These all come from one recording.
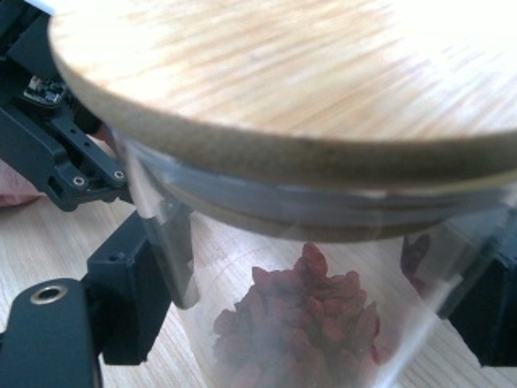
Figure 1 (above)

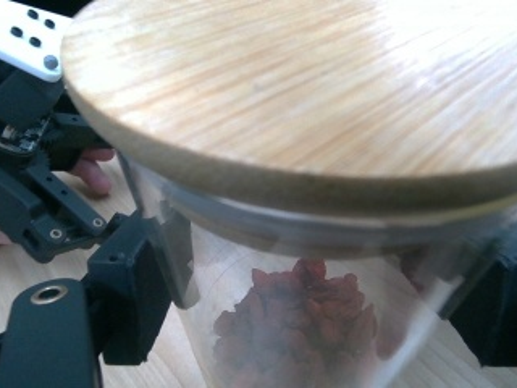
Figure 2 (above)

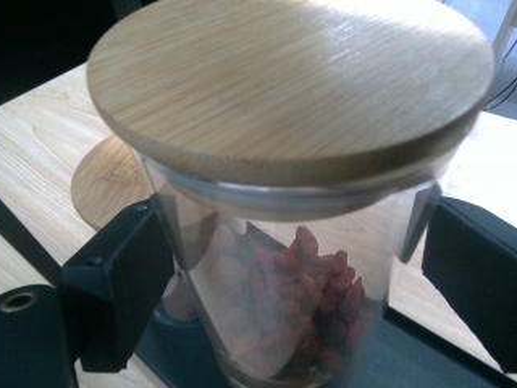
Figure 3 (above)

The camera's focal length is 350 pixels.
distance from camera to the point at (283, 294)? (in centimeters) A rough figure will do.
The camera is 7 cm from the point at (283, 294).
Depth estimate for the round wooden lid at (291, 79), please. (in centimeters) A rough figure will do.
About 5 cm.
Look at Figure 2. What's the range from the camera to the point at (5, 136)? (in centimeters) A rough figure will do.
17 cm or so.
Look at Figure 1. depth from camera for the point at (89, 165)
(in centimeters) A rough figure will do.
Approximately 18 cm.
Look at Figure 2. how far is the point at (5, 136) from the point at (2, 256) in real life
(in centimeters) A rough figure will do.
It comes to 10 cm.
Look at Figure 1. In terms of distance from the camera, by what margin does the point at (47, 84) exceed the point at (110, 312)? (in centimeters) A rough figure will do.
By about 11 cm.
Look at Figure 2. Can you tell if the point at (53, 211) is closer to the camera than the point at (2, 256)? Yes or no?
yes
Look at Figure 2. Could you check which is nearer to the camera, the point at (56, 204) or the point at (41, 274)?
the point at (56, 204)
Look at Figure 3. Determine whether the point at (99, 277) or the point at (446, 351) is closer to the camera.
The point at (99, 277), I think.
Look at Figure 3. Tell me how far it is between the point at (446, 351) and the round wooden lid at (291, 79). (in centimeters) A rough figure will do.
Estimated: 17 cm.
